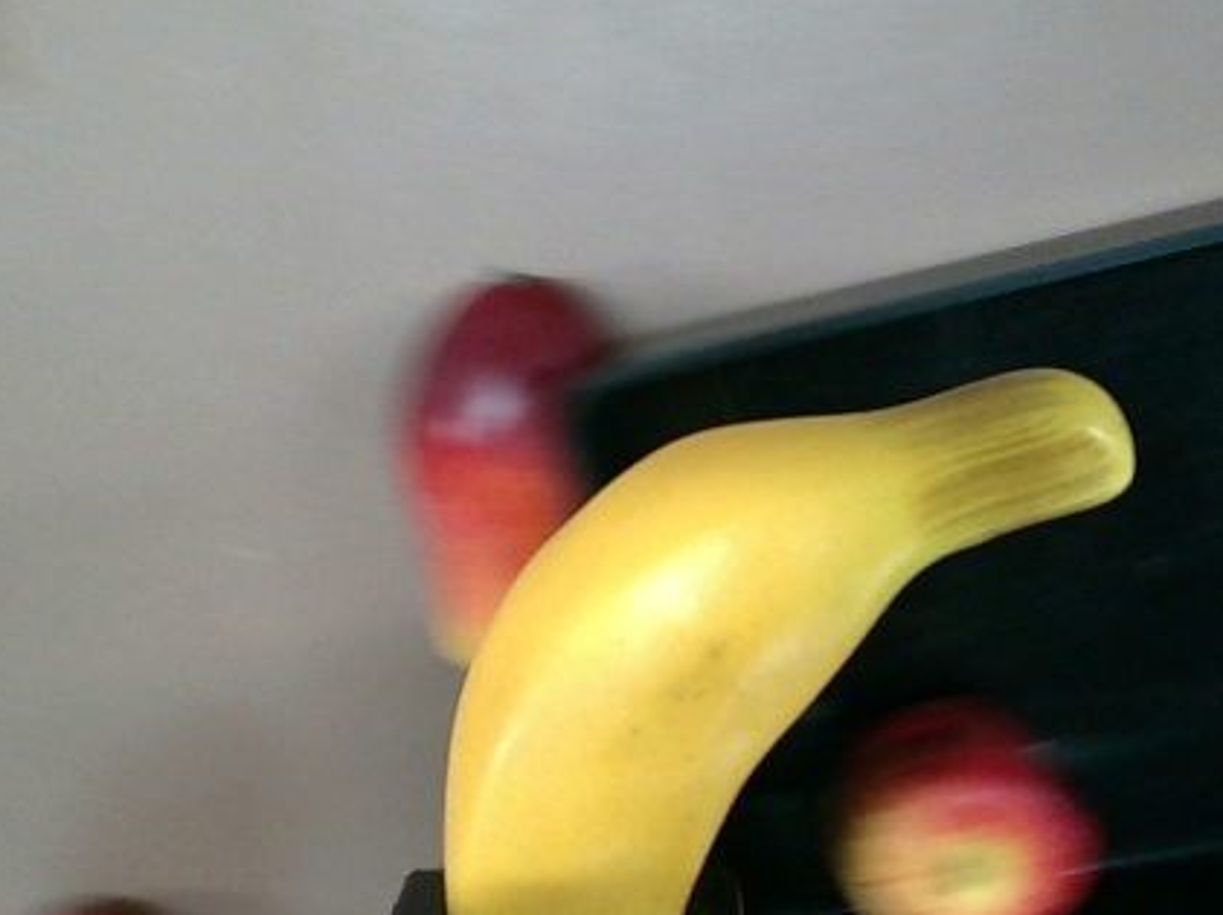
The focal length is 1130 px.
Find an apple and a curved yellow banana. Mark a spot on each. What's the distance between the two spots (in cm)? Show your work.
Apple: at (965, 843), depth ~ 32.9 cm
Curved yellow banana: at (687, 614), depth ~ 13.9 cm
Offset across the image ~ 12.3 cm
Depth offset = 32.9 - 13.9 = 19.0 cm
Distance = sqrt(offset across the image**2 + depth offset**2) = sqrt(12.3**2 + 19.0**2) = 22.6 cm
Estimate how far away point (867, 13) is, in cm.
31.9
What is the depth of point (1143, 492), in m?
0.36
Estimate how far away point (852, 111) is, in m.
0.33
